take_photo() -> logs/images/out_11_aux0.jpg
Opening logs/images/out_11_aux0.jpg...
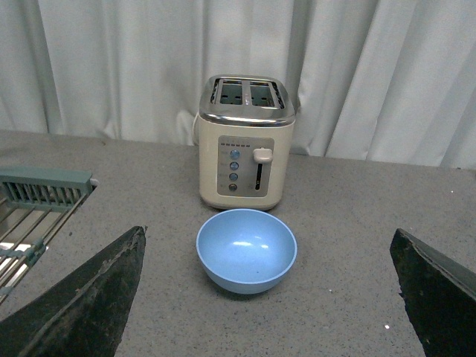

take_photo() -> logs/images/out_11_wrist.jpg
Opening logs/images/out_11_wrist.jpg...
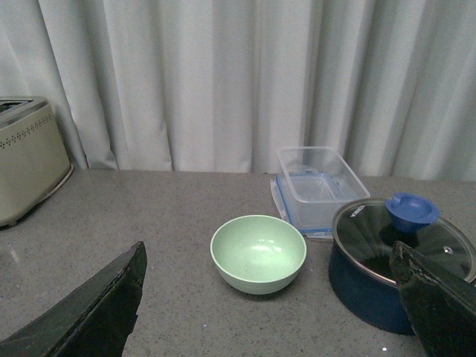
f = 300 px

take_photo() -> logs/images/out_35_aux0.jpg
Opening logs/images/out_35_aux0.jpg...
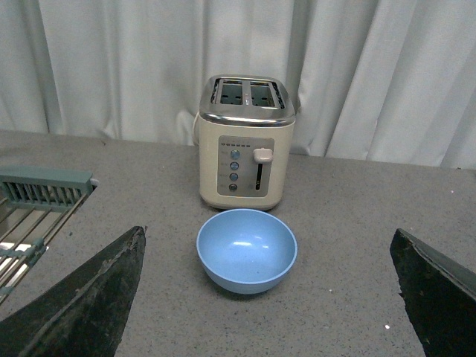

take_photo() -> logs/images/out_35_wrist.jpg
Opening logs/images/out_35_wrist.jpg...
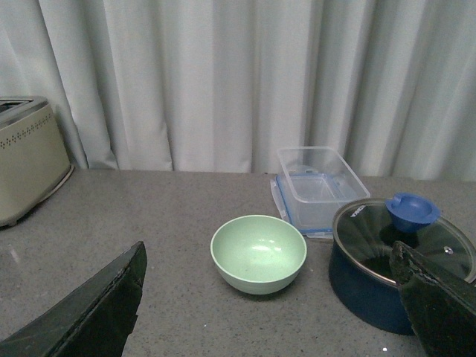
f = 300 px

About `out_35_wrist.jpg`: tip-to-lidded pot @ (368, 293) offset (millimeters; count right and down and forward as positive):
(144, 216, 158)
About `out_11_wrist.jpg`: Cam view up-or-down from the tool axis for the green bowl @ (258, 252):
down
